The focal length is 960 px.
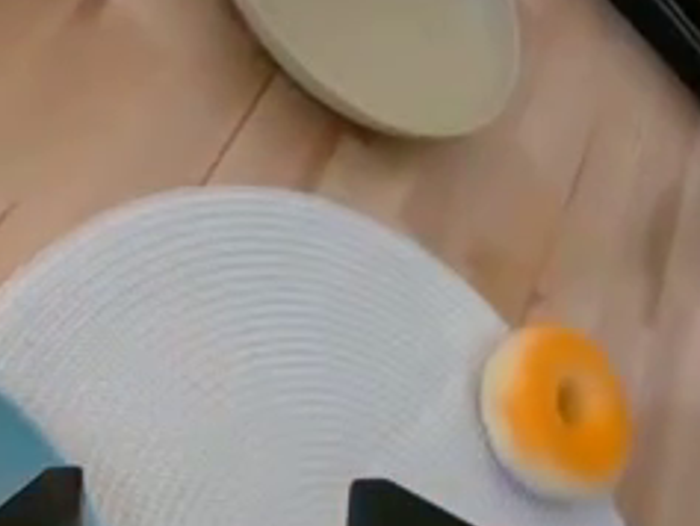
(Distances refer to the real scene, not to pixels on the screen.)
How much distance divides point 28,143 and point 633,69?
1.538 feet

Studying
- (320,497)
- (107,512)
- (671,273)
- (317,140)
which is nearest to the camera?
(107,512)

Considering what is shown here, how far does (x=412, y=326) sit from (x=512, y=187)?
13.2 centimetres

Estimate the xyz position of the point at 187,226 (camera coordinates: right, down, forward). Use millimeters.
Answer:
(-67, -15, 392)

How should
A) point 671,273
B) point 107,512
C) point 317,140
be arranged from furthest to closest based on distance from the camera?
1. point 671,273
2. point 317,140
3. point 107,512

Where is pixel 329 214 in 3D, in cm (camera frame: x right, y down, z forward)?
(-1.1, -2.2, 45.1)

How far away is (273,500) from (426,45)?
0.902 ft

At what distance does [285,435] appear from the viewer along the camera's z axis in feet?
1.27

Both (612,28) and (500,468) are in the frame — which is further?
(612,28)

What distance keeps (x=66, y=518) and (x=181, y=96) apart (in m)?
0.35

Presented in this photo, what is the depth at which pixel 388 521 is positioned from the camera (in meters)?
0.10

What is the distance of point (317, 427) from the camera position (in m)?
0.40

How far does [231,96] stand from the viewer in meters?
0.44

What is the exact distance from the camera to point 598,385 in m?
0.49

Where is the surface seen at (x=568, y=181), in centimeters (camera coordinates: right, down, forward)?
(12.2, -4.6, 59.9)

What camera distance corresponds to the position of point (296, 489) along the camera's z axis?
382 mm

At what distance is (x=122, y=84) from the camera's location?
0.40 m

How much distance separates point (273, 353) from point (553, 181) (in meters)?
0.25

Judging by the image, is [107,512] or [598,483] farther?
[598,483]

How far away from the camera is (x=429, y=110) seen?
513 mm

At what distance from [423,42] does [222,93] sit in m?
0.14

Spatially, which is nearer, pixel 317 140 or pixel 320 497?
pixel 320 497

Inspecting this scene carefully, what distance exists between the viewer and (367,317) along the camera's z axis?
0.44 meters
